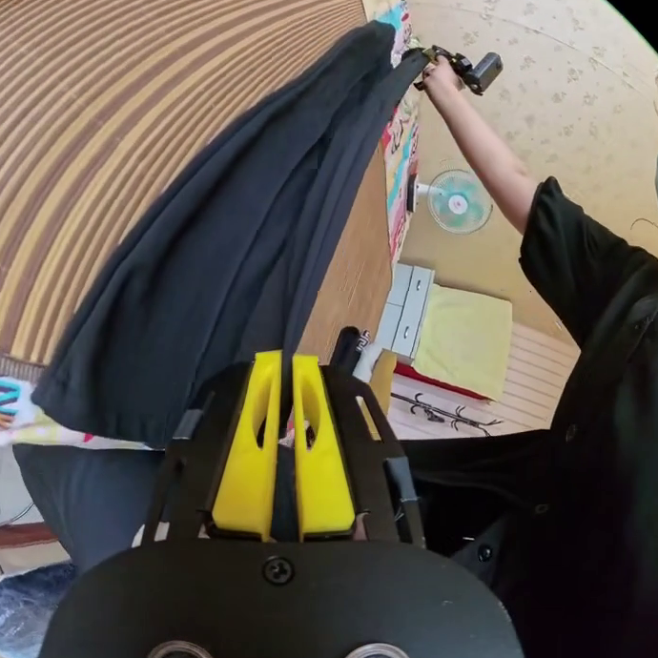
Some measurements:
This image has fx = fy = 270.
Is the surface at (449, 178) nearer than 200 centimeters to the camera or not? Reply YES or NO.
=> YES
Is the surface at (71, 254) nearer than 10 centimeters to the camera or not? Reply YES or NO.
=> NO
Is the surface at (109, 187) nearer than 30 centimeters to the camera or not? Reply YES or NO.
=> YES
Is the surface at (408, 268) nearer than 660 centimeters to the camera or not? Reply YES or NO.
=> YES
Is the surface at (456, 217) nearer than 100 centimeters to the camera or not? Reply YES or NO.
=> NO
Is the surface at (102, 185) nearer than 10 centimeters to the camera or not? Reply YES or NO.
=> NO
